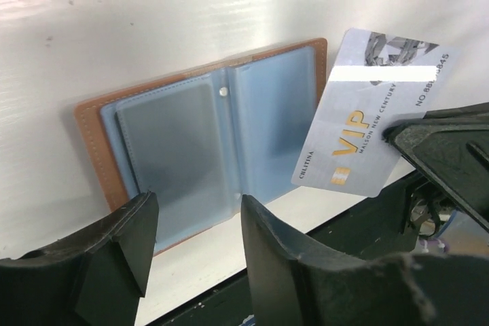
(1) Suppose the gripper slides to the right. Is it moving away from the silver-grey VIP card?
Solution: no
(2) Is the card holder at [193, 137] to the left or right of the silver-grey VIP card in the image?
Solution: left
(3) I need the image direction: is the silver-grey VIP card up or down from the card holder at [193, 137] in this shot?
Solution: up
